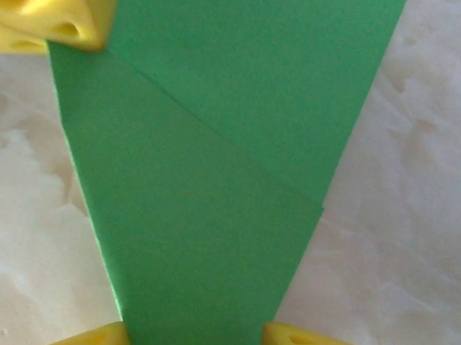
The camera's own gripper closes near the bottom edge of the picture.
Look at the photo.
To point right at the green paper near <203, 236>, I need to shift 1 mm to the right and 18 mm up.
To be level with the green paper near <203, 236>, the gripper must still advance 24 mm.
